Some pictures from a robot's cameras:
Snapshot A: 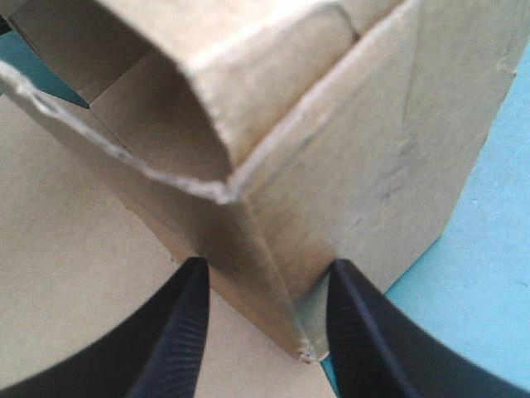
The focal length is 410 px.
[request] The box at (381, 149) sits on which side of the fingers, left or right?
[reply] Right
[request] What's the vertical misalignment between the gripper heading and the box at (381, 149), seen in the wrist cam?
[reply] 0.047 m up
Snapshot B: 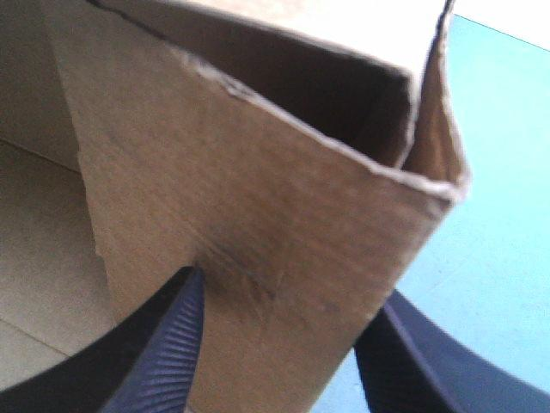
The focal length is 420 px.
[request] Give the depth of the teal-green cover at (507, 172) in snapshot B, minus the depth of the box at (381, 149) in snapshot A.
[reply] 0.234 m
